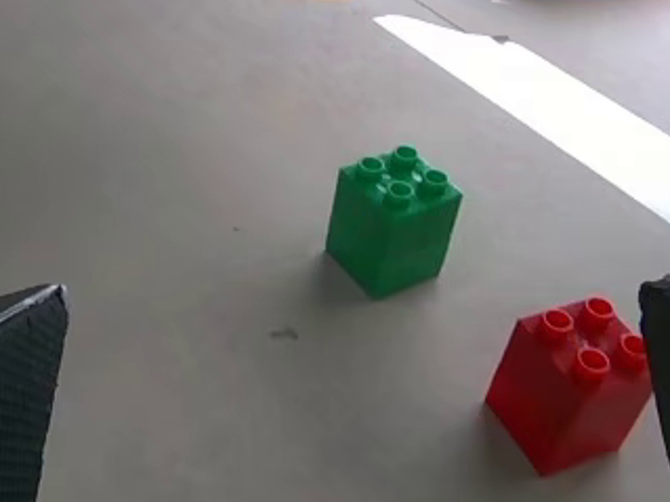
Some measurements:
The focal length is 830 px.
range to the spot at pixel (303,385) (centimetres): 24.8
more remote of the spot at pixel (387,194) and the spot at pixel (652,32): spot at pixel (652,32)
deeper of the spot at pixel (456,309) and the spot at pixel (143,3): spot at pixel (143,3)
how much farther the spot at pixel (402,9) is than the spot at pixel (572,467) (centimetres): 21.3
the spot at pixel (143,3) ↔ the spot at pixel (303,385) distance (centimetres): 25.0
